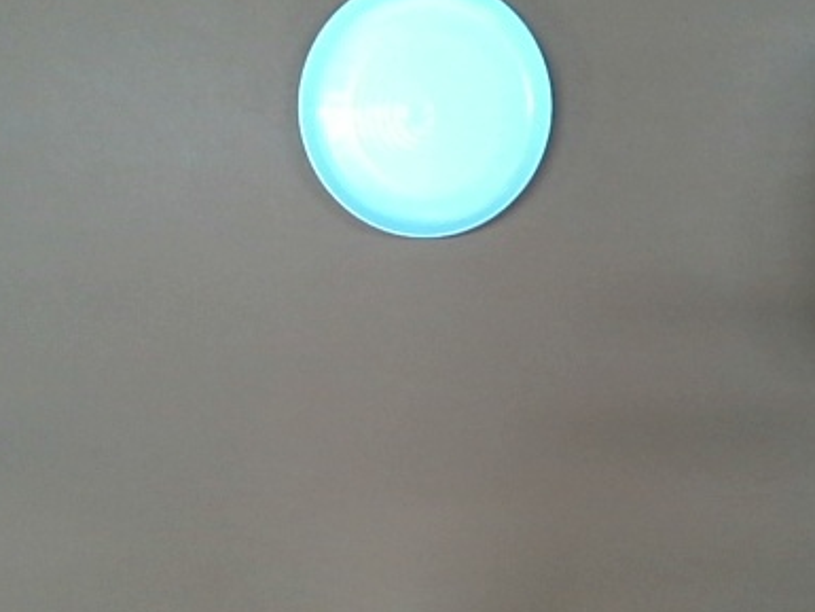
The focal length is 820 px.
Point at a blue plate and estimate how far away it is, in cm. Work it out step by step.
Position in the image: (424, 79)
Opposite edges: (299, 105), (551, 105)
Span in the image = 551 - 299 = 252 px
True span: about 18.5 cm
Depth = focal length * true span / span in the image = 820 * 18.5 / 252 = 60.2 cm
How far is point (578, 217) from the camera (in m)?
0.627
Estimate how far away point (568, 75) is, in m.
0.606
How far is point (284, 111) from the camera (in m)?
0.620
